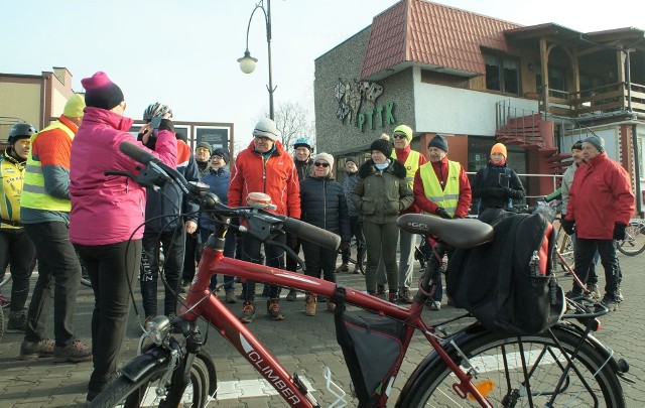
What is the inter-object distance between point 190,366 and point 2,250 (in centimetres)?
362

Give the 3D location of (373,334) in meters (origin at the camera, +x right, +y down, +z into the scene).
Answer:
(0.23, 0.59, 2.23)

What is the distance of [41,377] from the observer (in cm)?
356

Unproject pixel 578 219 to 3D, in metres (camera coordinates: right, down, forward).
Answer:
(3.12, 0.18, 5.96)

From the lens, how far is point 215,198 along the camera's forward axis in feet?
6.31

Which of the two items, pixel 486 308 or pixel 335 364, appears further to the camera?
pixel 335 364

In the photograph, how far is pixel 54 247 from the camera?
3785 millimetres

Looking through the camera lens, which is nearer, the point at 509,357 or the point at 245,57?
the point at 509,357

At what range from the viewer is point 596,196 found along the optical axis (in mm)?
5805

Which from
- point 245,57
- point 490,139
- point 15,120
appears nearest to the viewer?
point 245,57

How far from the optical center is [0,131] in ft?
93.9

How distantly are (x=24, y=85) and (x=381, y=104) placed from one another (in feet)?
79.0

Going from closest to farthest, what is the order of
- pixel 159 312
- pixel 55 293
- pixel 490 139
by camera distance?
pixel 55 293 < pixel 159 312 < pixel 490 139

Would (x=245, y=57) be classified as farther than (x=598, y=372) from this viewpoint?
Yes

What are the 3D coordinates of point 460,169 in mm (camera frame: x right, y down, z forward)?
(1720, -429, 6133)

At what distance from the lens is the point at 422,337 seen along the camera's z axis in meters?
2.29

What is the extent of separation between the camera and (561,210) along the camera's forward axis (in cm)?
847

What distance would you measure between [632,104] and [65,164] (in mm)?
20618

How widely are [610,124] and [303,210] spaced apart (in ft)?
55.9

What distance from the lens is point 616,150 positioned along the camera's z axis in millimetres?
18547

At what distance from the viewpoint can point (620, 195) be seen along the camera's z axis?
18.6 feet

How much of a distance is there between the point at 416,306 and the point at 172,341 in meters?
1.07

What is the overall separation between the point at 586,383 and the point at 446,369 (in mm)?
684
